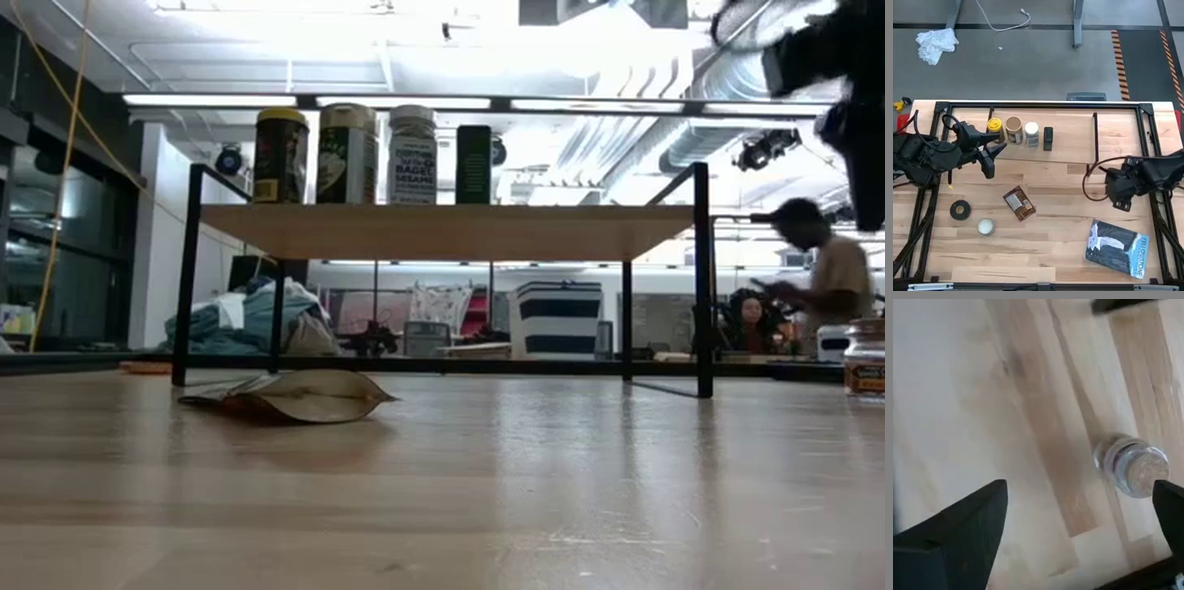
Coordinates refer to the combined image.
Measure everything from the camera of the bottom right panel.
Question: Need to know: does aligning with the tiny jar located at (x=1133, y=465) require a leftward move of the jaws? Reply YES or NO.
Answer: NO.

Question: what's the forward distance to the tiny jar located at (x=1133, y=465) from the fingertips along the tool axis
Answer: It's 7.4 cm.

